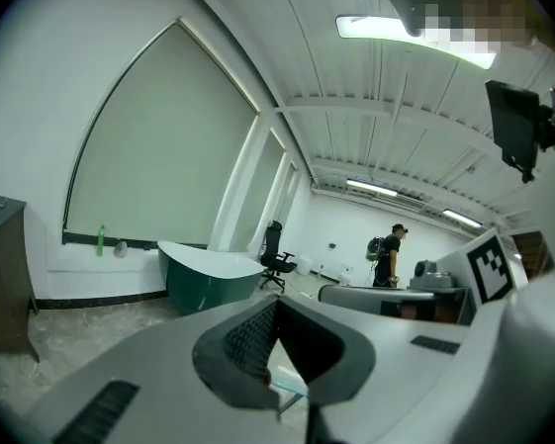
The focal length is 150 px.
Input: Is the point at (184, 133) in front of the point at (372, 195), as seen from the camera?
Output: yes
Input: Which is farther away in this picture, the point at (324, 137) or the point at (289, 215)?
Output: the point at (289, 215)
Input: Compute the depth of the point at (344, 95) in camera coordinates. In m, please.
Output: 1.51 m
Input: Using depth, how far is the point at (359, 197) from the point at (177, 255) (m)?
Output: 4.44 m
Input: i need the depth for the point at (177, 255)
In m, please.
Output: 1.24 m
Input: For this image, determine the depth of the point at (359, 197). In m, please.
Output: 4.00 m
